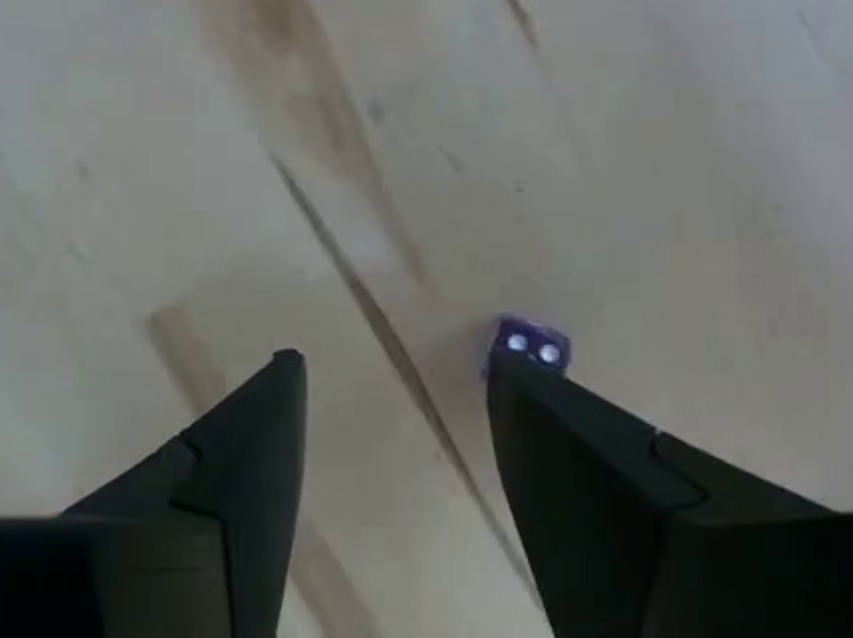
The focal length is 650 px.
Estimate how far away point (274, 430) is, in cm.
7.8
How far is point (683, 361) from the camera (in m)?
0.123
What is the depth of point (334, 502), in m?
0.136
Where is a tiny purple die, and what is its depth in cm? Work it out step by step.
Pixel: (544, 339)
Edges: (496, 332), (571, 353)
Size in the image = sqrt((571 - 496)^2 + (353 - 332)^2) = 78 px
True size: about 1.5 cm
Distance = focal length * true size / size in the image = 650 * 1.5 / 78 = 12.5 cm
